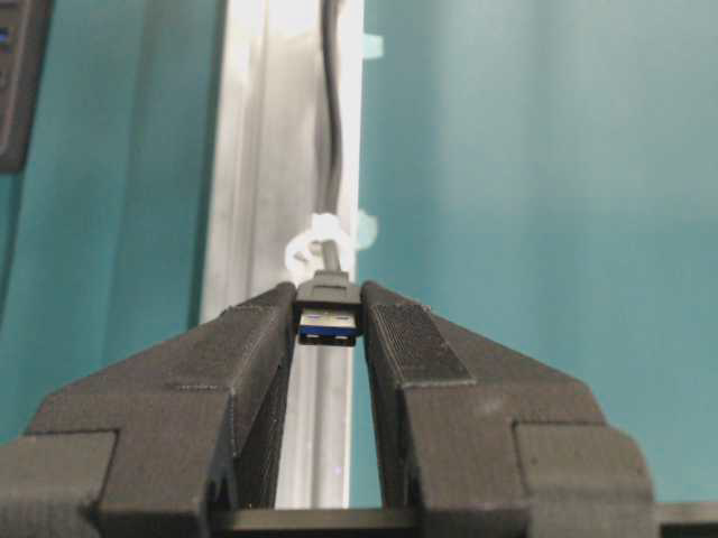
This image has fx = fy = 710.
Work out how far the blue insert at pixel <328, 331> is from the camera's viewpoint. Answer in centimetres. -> 15.6 centimetres
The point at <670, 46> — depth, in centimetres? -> 34.7 centimetres
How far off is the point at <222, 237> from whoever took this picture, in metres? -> 0.289 metres
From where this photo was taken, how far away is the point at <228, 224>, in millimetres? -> 291 millimetres
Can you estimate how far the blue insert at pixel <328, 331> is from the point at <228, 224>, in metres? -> 0.145 metres
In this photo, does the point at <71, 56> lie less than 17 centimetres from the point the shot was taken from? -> No
